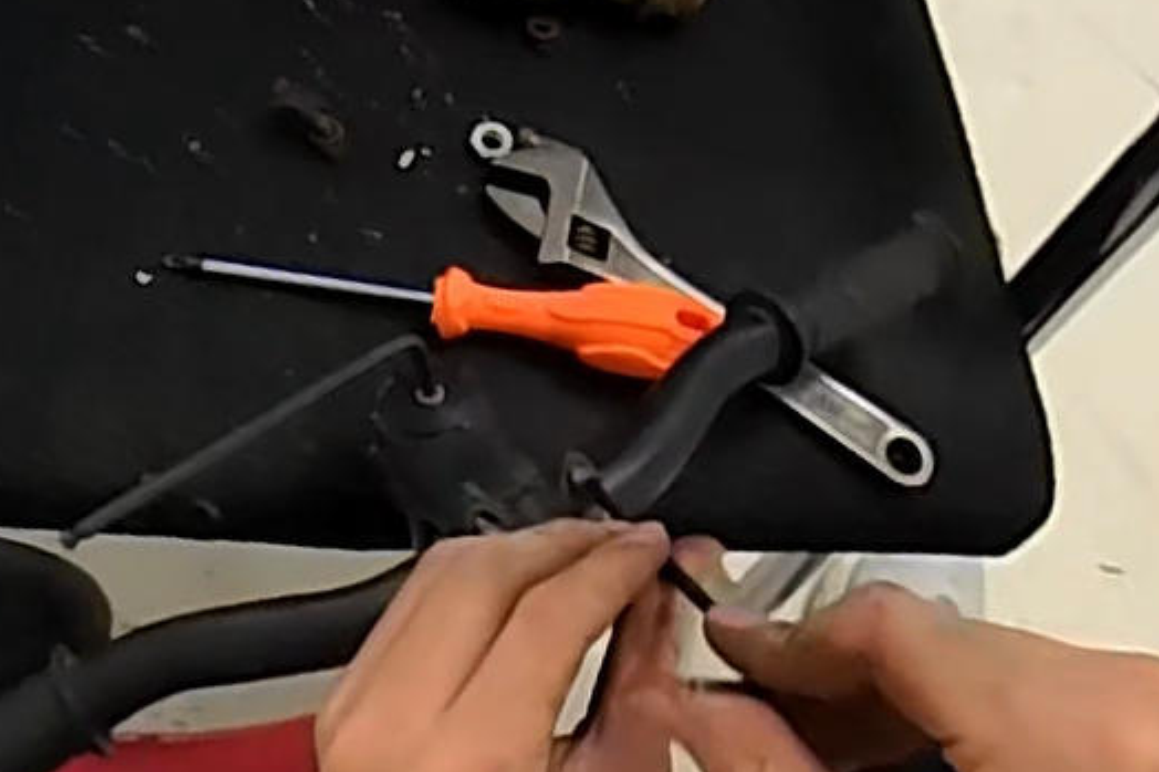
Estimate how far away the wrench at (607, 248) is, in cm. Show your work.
Opposite edges: (474, 126), (912, 489)
True size across the view ≈ 21.3 cm
Size in the image = sqrt((912 - 474)^2 + (489 - 126)^2) = 569 px
Focal length ≈ 1370 px
Depth = focal length * true size / size in the image = 1370 * 21.3 / 569 = 51.3 cm
